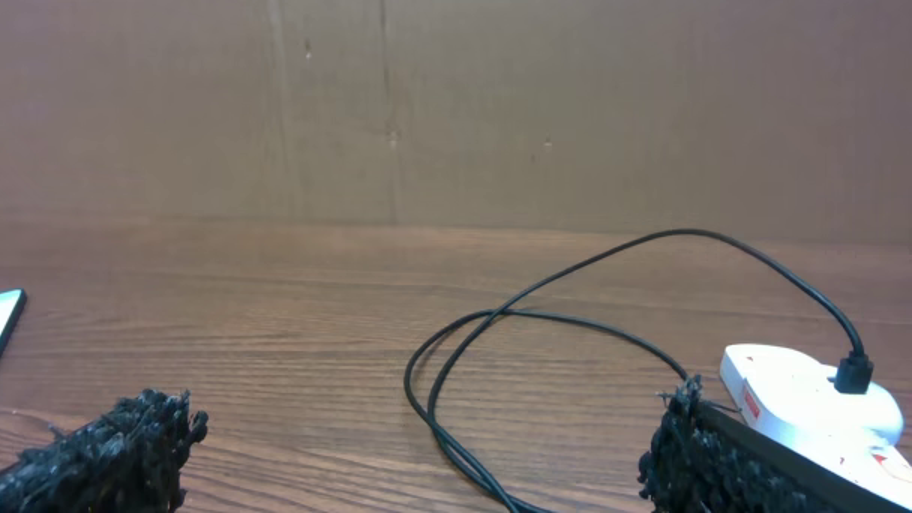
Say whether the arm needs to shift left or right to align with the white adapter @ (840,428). Right
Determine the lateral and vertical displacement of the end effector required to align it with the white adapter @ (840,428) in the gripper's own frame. Right by 21.5 cm, down by 12.3 cm
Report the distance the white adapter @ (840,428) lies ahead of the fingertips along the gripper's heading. 11.9 cm
